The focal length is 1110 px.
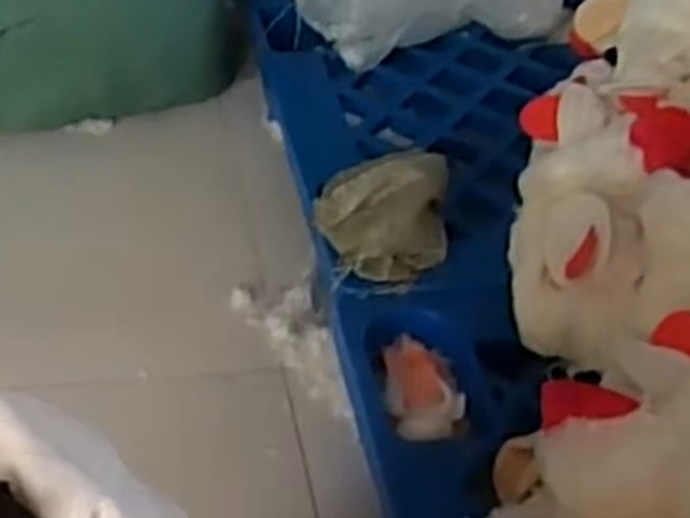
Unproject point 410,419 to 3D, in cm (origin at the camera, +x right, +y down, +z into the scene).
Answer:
(6.7, 16.6, 117.5)

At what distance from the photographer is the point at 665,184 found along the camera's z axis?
114.0 cm

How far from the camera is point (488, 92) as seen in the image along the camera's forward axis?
5.375ft

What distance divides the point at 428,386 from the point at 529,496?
0.191 meters

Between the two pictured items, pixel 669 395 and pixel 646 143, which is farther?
pixel 646 143

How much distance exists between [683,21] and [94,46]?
0.754m

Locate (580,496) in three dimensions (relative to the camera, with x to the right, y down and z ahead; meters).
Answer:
(0.188, 0.190, 0.920)

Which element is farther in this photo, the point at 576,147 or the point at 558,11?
the point at 558,11

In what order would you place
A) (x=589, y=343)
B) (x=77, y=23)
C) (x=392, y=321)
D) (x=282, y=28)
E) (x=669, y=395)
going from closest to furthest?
(x=669, y=395) < (x=589, y=343) < (x=392, y=321) < (x=77, y=23) < (x=282, y=28)

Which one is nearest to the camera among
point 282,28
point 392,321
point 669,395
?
point 669,395

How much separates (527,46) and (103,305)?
2.563 feet

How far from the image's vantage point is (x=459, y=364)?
122.6 centimetres

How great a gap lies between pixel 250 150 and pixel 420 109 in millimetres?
267

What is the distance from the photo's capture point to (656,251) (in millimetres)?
1133

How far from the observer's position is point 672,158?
4.089 ft

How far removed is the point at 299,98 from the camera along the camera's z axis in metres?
1.619

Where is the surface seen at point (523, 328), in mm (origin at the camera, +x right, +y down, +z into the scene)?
(189, 74, 1213)

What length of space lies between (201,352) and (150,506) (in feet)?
3.140

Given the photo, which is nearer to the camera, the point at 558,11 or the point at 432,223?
the point at 432,223

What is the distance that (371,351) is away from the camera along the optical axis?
48.43 inches

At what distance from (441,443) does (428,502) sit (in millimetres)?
91

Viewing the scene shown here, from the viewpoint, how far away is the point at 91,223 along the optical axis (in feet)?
4.946

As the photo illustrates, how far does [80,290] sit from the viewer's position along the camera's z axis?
55.60 inches
